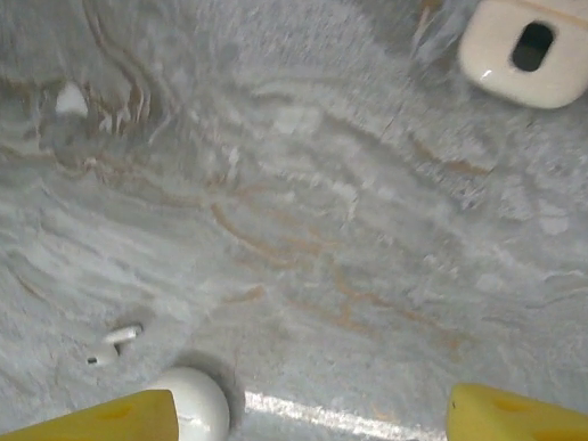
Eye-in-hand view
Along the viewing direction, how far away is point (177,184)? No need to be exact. 24 cm
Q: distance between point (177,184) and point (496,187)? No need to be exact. 16 cm
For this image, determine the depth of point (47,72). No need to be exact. 26 cm
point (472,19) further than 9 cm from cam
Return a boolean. true
